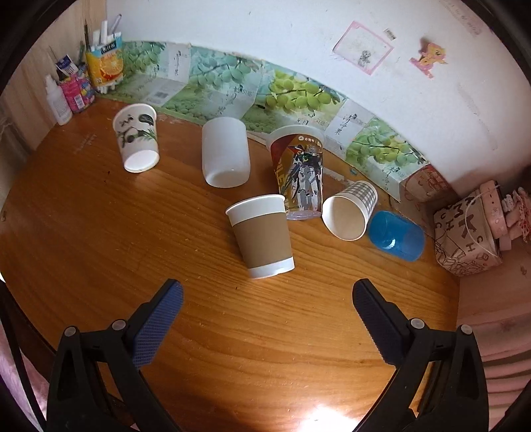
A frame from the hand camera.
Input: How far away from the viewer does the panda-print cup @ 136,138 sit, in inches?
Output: 8.4
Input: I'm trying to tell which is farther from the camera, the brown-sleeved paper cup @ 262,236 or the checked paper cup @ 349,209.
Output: checked paper cup
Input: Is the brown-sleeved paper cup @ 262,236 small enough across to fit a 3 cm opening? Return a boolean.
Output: false
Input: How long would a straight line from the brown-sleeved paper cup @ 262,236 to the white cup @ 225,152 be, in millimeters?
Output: 116
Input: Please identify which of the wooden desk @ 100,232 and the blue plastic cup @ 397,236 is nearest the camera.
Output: wooden desk
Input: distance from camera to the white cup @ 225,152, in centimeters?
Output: 24.3
